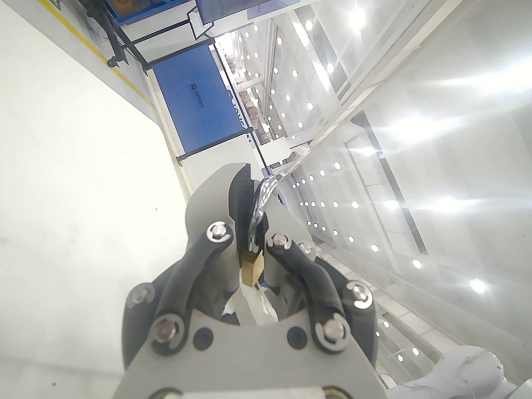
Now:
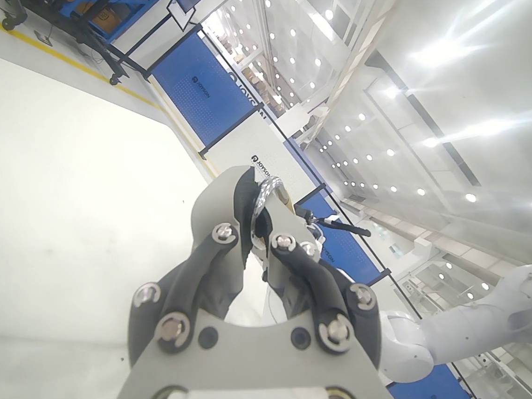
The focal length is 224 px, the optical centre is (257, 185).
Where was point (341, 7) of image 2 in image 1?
[342, 65]
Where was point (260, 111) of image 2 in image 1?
[248, 134]
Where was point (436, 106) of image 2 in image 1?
[403, 174]
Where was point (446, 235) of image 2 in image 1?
[389, 294]
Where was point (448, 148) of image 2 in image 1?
[406, 214]
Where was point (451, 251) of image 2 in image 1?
[391, 311]
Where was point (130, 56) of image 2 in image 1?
[136, 45]
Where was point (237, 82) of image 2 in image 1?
[233, 100]
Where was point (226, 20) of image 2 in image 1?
[238, 43]
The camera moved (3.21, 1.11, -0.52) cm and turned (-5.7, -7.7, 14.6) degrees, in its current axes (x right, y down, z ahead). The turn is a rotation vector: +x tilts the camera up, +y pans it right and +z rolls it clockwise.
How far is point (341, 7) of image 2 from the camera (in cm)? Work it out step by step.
Match in image 1: (342, 65)
Lens distortion: too large to triangulate
Depth ≈ 401.6 cm
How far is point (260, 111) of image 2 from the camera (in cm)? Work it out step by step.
Match in image 1: (248, 134)
Lens distortion: small
Without the rotation = (248, 134) rotated by (5.7, 7.7, -14.6) degrees = (262, 110)
Disparity in x = 262 − 260 = 2 px, too small to triangulate
Depth ≈ 315.6 cm
